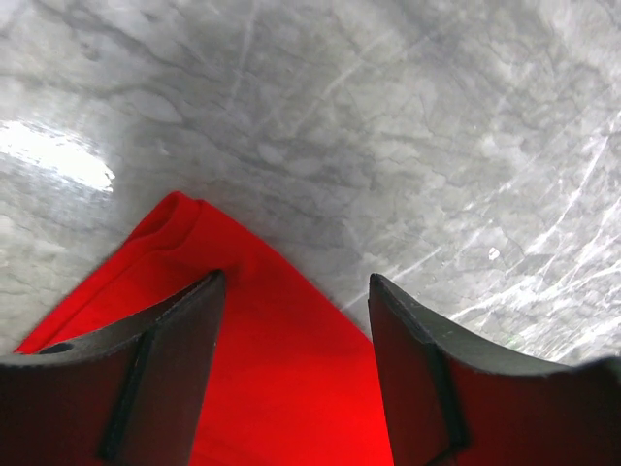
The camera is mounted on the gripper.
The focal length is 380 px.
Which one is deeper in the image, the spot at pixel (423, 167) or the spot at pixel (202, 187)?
spot at pixel (423, 167)
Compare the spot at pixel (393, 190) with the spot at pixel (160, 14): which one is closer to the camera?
spot at pixel (160, 14)
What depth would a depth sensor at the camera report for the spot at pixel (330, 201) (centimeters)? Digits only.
15.1
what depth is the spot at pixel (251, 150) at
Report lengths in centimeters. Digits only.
13.4
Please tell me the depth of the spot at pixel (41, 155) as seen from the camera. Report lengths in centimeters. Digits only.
11.6
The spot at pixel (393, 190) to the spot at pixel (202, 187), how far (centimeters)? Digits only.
7.6
